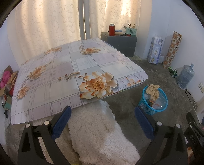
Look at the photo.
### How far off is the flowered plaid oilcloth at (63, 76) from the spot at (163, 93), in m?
about 0.735 m

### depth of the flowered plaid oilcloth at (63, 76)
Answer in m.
about 0.268 m

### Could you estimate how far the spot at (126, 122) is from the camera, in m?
about 0.591 m

